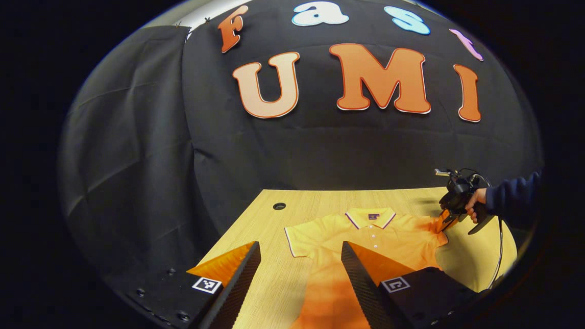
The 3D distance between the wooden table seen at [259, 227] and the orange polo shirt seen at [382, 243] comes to 42.6 centimetres.
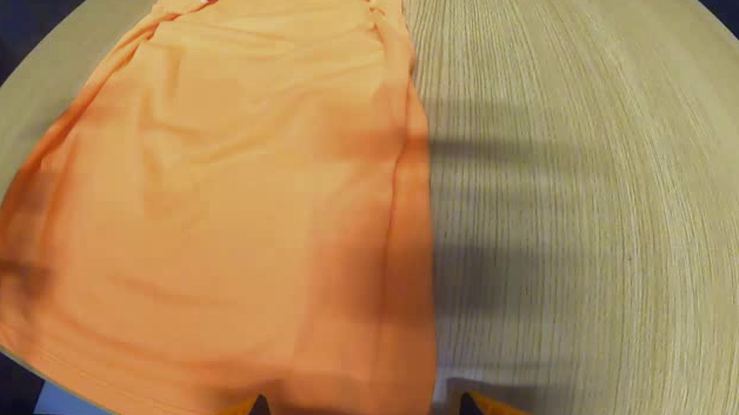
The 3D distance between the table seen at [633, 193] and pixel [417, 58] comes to 16.9 centimetres.
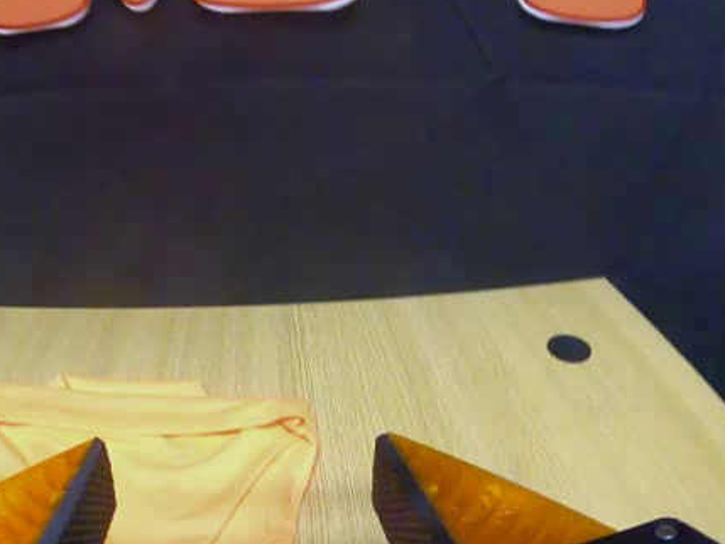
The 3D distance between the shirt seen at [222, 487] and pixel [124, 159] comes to 36.2 centimetres.
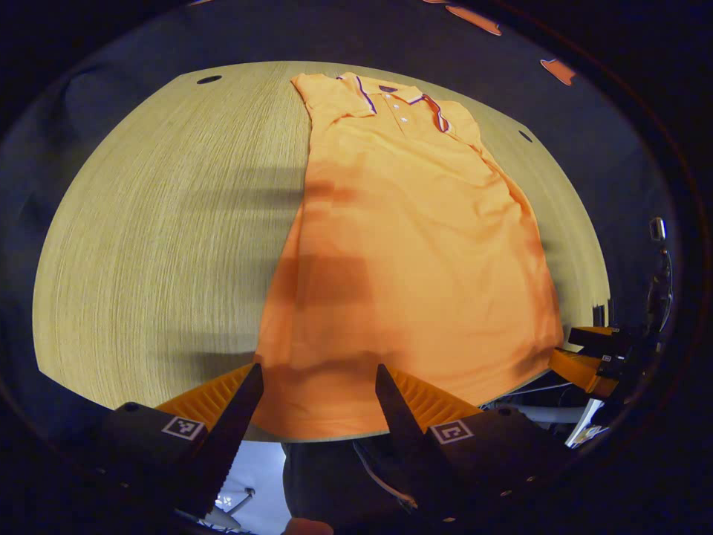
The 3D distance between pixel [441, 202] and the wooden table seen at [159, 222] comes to 29.4 centimetres.
